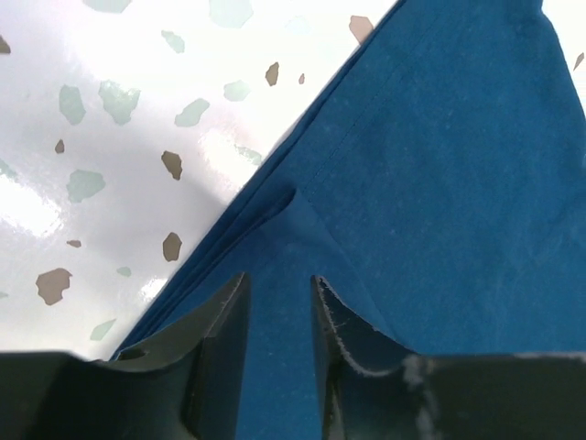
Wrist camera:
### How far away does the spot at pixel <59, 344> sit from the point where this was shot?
157 mm.

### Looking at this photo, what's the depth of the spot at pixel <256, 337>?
192 mm.

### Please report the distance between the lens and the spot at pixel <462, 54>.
194 mm.

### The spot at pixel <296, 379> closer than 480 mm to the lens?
Yes.

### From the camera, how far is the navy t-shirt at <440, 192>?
213 mm.

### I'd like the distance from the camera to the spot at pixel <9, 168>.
134 mm.

